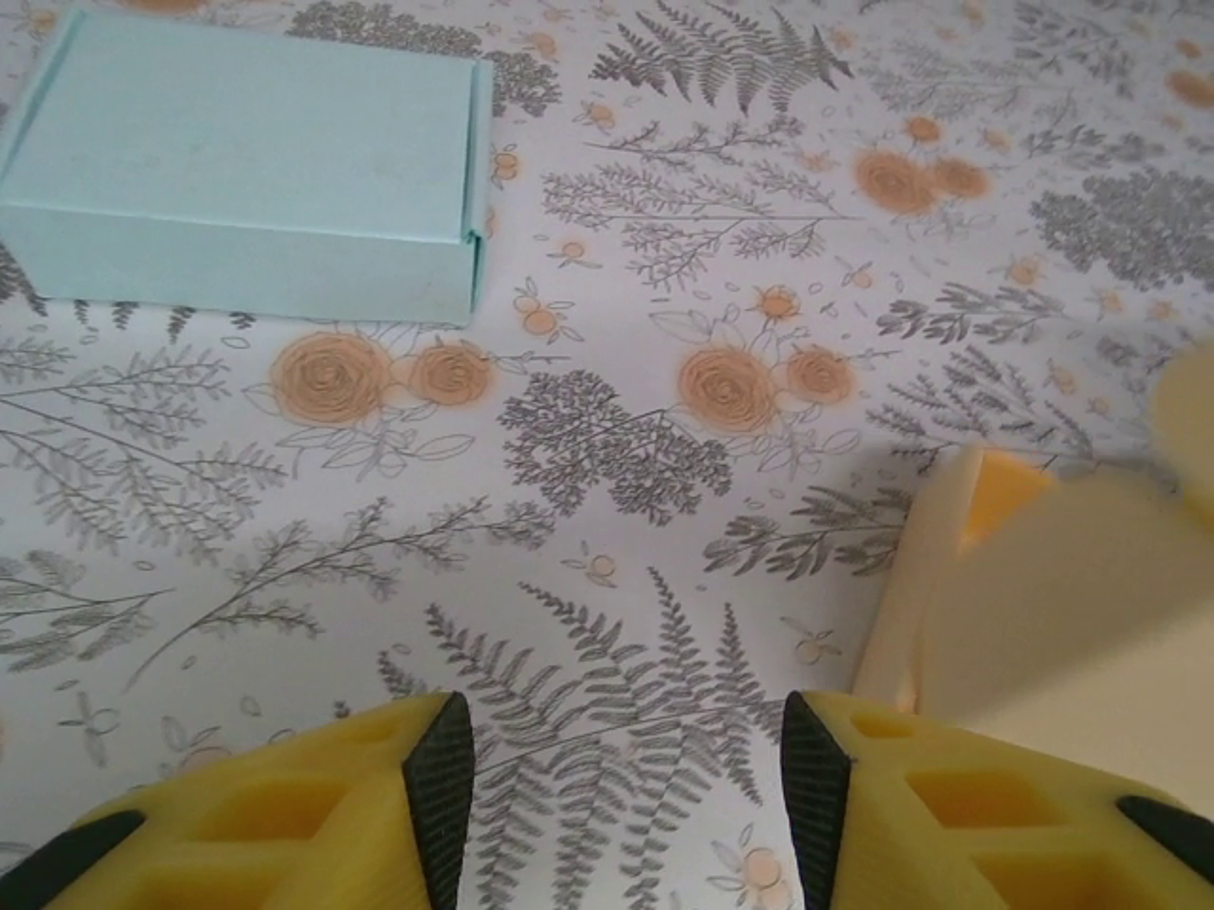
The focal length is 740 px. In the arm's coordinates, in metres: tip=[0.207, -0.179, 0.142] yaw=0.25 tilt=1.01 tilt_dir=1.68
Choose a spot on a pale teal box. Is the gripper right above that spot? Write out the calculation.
Pale teal box: at (192, 165)
Spot straight below the gripper: (523, 818)
Gap right in the image ≈ -0.124 m
Gap up in the image ≈ 0.188 m
Image right, in the arm's axes = (cos(yaw), sin(yaw)) = (cos(0.25), sin(0.25)) = (0.969, 0.247)
Image up, in the arm's axes = (-sin(yaw), cos(yaw)) = (-0.247, 0.969)
Move = gap right · image right + gap up · image up = -0.124 · (0.969, 0.247) + 0.188 · (-0.247, 0.969) = (-0.167, 0.152) m
Goal = tip + move = (0.207, -0.179) + (-0.167, 0.152) = (0.040, -0.027) m
Length of the move = √((-0.167)² + 0.152²) = 0.226 m
Lined up (within 0.02 m)? 0.226 ≥ 0.02, so no
